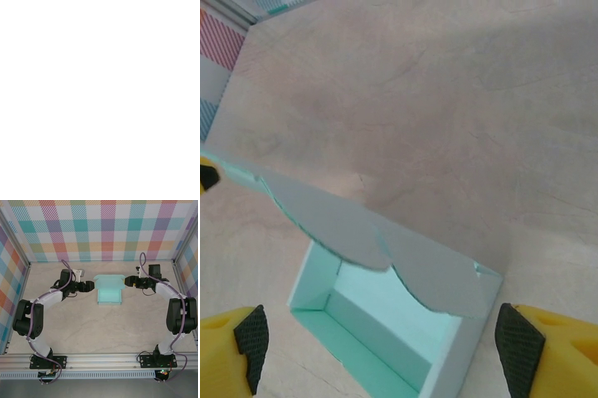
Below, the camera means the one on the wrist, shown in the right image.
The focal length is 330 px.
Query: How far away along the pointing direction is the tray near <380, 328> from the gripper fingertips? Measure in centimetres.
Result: About 12.4 centimetres, forward only.
